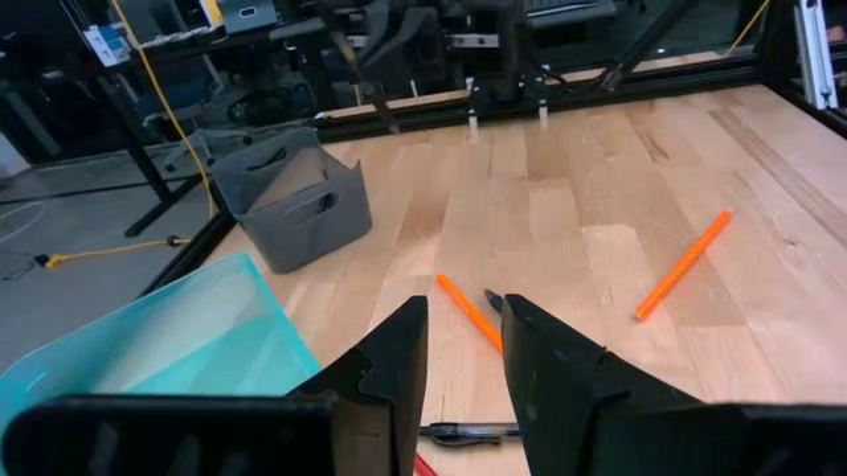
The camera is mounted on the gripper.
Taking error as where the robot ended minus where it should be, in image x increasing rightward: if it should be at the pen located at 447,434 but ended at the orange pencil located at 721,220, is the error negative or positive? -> Positive
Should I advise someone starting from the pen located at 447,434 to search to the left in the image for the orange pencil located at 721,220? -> No
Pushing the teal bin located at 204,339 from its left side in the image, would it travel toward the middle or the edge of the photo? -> The middle
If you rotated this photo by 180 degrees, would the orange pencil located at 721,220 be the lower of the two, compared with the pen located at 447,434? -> Yes
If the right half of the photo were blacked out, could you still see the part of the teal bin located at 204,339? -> Yes
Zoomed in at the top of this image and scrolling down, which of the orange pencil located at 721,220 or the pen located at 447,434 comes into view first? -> The orange pencil
